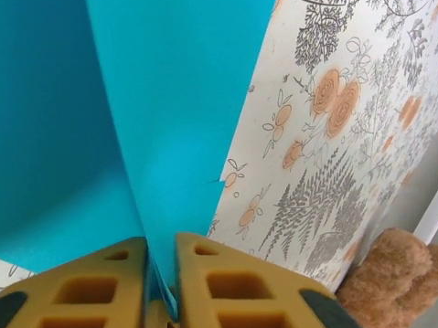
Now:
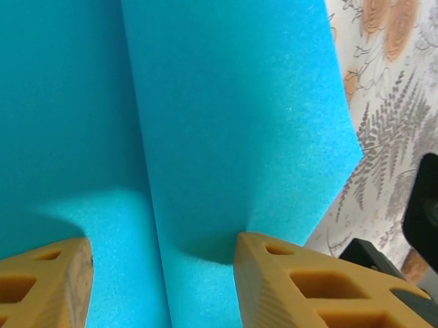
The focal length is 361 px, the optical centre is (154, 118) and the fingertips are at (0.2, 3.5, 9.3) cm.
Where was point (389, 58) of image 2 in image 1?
[328, 136]
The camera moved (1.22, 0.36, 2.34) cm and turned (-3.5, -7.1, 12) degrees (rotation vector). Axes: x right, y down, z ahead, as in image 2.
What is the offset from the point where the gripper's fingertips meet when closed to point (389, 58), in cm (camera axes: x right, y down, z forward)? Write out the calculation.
Same point in image 1: (328, 136)
Lens distortion: small
Without the rotation = (328, 136) rotated by (3.5, 7.1, -12) degrees = (385, 70)
Shift in y = 70 - 58 = 12 px
Pixels from centre = 70 - 118 = -48 px
Depth = (focal length * move down - pixels from centre * move ahead) / shift = (361 * 0.36 - (-48) * 2.34) / 12 = (129.96 - (-112.32)) / 12 = 242.28 / 12 = 20.2 cm
Right of the camera ~ 13.3 cm
Down from the camera ~ -3.4 cm
Offset = (right, down, depth) - fingertips = (13.3, -3.4, 20.2) - (0.2, 3.5, 9.3) = (13.1, -6.9, 10.9) cm
Between the fingers? no
